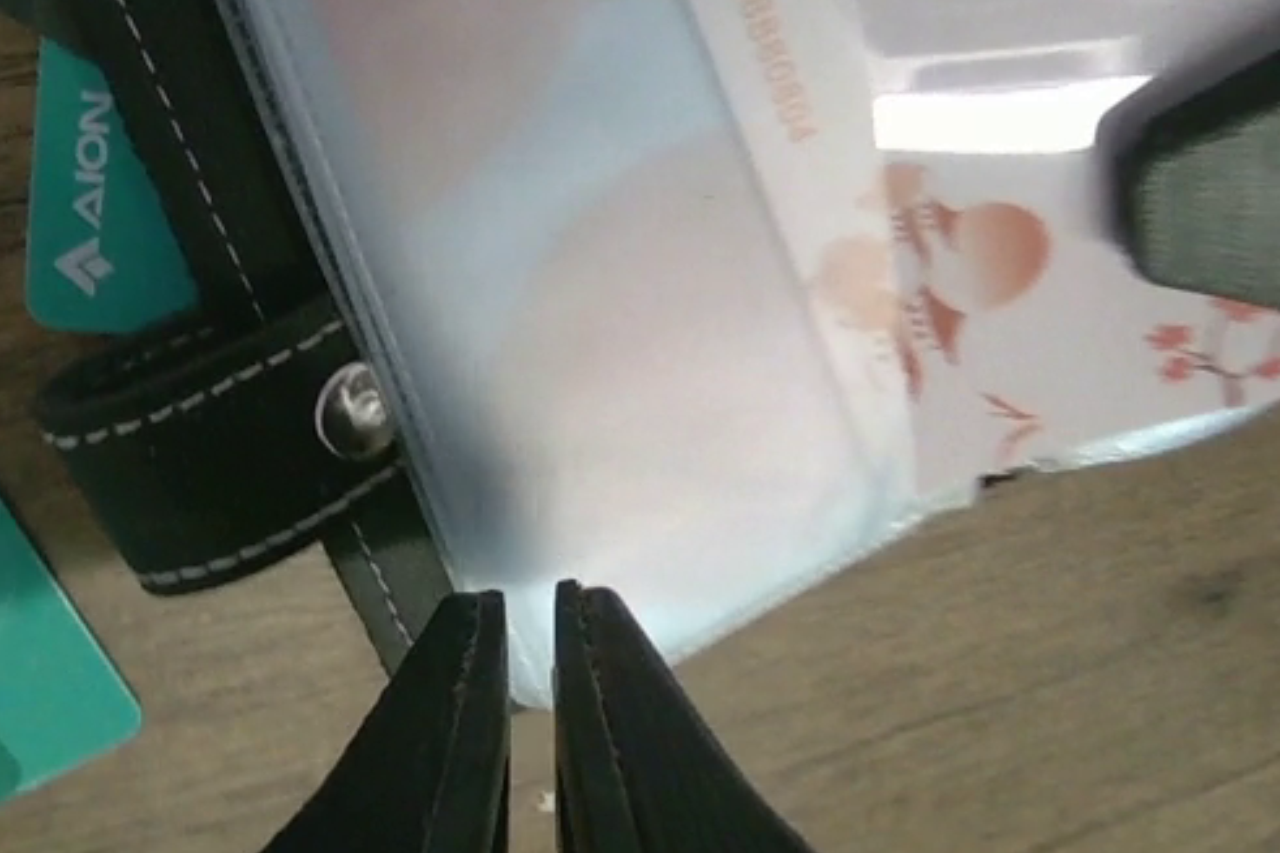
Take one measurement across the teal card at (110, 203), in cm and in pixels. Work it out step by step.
True size ≈ 2.2 cm
Edges: (110, 92), (110, 332)
Size in the image = 332 − 92 = 240 px
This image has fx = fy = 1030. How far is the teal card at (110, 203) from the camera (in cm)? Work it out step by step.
Depth = focal length × true size ÷ size in the image = 1030 × 2.2 ÷ 240 = 9.4 cm
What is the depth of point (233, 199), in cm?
9.0
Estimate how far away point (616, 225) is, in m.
0.090
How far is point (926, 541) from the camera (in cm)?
13.9
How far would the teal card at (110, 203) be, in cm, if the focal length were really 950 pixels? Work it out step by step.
Depth = focal length × true size ÷ size in the image = 950 × 2.2 ÷ 240 = 8.7 cm
